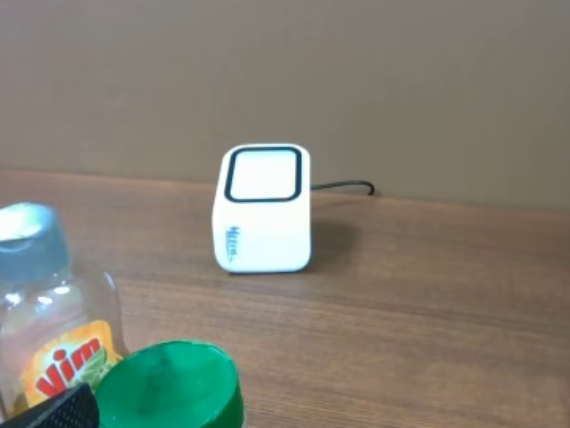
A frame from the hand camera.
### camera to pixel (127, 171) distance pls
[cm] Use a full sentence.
Measured from the camera, pixel (127, 171) is 73.3 centimeters away.

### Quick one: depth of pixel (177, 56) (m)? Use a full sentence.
The estimated depth of pixel (177, 56) from the camera is 0.631 meters.

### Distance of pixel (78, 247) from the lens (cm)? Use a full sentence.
The distance between the lens and pixel (78, 247) is 54.6 centimeters.

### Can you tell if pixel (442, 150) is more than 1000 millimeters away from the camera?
nope

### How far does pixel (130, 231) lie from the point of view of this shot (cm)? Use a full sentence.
In camera coordinates, pixel (130, 231) has a depth of 57.3 centimeters.

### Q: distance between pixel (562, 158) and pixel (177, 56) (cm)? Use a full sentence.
The straight-line distance between pixel (562, 158) and pixel (177, 56) is 46.1 centimeters.

